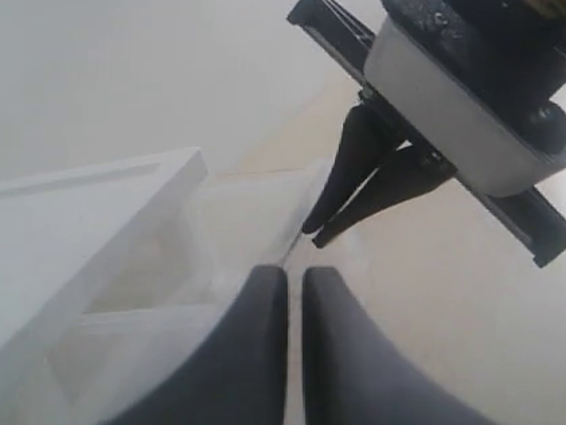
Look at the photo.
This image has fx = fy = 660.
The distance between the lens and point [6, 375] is 23.2 cm.
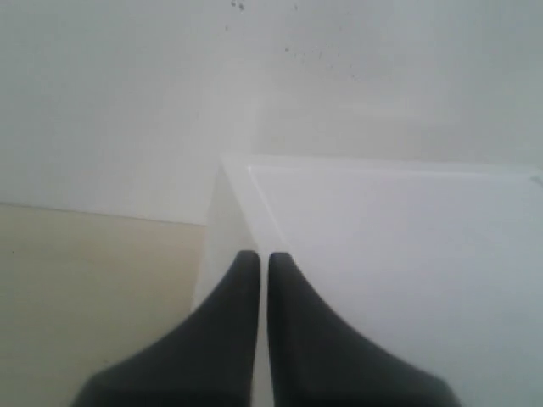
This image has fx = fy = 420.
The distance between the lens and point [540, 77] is 52.8 cm.
